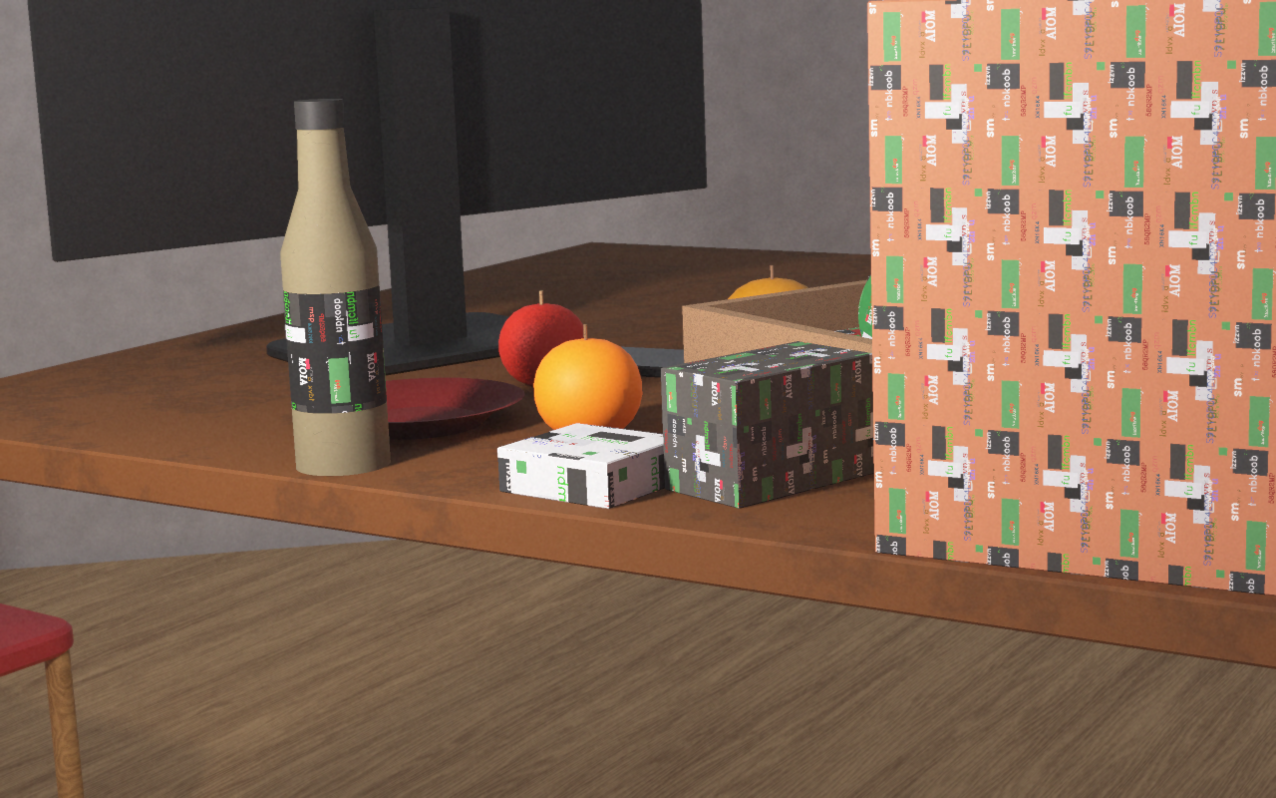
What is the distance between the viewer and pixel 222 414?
1460 mm

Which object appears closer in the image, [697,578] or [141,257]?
[697,578]

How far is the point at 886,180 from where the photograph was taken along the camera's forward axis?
3.305 ft

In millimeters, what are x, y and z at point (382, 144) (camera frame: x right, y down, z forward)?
(-207, -207, 1638)

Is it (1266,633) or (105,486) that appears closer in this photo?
(1266,633)

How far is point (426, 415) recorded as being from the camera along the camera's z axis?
4.629 feet

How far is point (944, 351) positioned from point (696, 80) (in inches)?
33.64

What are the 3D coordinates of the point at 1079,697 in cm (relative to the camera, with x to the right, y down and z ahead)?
(69.5, 47.0, 318.2)

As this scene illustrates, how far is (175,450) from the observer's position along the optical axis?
1.351 meters

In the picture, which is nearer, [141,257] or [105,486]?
[105,486]

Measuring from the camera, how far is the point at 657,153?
1803 mm

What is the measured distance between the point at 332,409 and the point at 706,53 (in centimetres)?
299.6

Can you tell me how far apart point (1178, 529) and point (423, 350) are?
794 millimetres

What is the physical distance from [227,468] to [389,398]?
17.9cm

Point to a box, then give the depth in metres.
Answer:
(584, 465), 1.162 metres

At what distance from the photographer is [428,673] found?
340.8cm

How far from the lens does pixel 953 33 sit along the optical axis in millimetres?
976

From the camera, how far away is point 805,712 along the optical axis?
10.375ft
